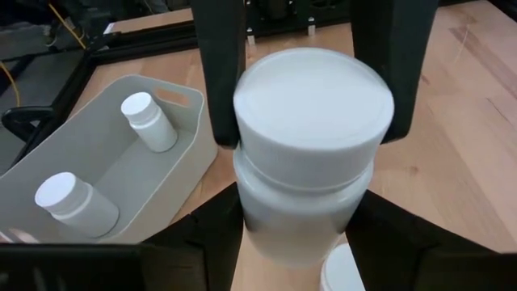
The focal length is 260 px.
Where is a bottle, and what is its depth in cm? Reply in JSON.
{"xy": [140, 109], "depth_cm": 28.5}
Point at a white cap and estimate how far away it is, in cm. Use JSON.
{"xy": [313, 99], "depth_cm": 5.9}
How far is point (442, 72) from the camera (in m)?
0.349
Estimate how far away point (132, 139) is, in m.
0.350
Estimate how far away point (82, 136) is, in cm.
29.4
